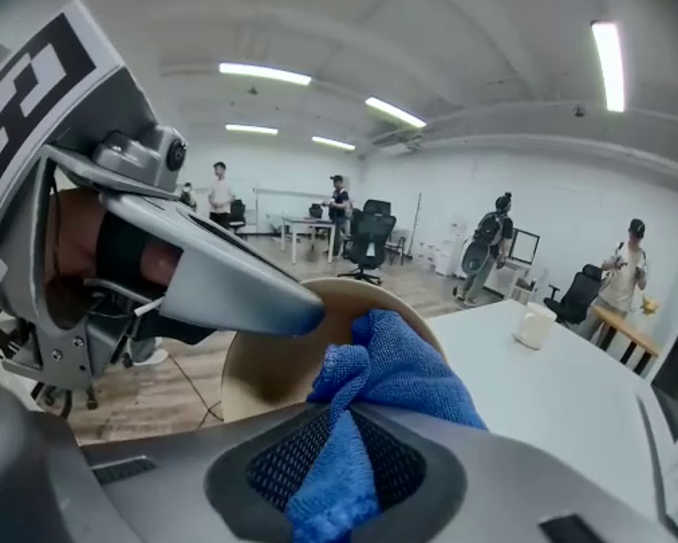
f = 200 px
| more remote of the tan bowl at (265, 362) and the blue cloth at (402, 370) | The tan bowl |
| more remote of the spot at (229, 372) and the spot at (298, 267) | The spot at (298, 267) |
| more remote of the spot at (247, 133) and the spot at (240, 369) | The spot at (247, 133) |
| more remote of the spot at (243, 318) and the spot at (280, 156) | The spot at (280, 156) |
| the spot at (286, 208) depth from viewpoint | 555.8 centimeters |
| spatial distance the spot at (280, 156) to the blue cloth at (402, 370) | 612.1 centimeters |
| Euclidean distance the spot at (240, 369) to the tan bowl at (265, 362) | 1.6 centimeters |
